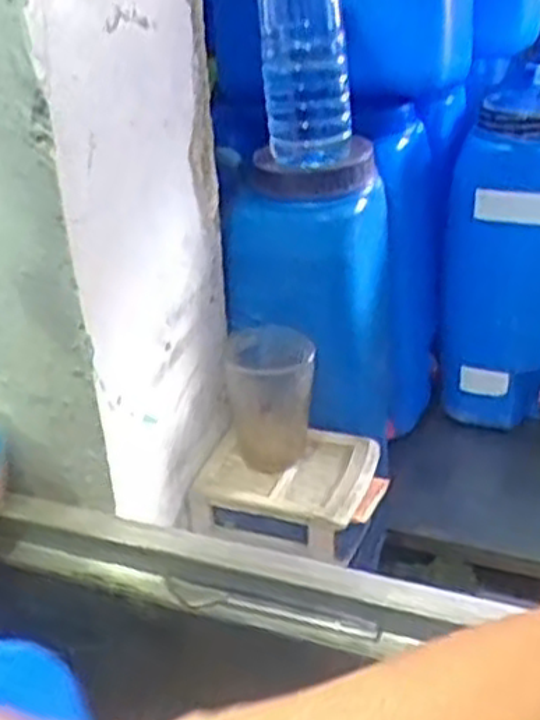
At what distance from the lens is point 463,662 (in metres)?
0.346

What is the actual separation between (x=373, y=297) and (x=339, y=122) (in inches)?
8.23

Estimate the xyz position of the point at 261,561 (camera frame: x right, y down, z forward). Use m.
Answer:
(-0.006, 0.150, 0.687)

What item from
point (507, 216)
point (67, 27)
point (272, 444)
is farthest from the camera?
point (507, 216)

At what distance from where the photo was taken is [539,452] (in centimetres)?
126.4

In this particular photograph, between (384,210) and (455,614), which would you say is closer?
(455,614)

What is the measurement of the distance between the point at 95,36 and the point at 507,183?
0.604m

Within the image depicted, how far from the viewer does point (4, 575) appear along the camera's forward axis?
0.752 meters

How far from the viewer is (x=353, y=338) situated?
1.037 m

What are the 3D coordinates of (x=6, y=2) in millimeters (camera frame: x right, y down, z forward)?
(-164, -222, 562)

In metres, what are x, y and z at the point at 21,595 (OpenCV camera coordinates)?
(-0.205, 0.194, 0.756)

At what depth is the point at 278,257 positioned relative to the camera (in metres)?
0.913

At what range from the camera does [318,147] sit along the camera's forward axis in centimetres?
90.3

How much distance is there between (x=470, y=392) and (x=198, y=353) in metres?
0.493

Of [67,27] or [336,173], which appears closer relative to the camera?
[67,27]

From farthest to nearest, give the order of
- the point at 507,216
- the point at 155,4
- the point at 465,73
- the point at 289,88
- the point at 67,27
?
1. the point at 465,73
2. the point at 507,216
3. the point at 289,88
4. the point at 155,4
5. the point at 67,27

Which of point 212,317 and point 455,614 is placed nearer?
point 455,614

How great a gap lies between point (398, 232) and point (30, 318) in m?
0.503

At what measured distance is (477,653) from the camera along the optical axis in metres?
0.350

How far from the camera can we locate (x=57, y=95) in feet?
1.987

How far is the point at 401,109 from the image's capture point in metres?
1.085

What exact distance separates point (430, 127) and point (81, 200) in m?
0.653

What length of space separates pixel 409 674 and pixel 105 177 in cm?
46.3
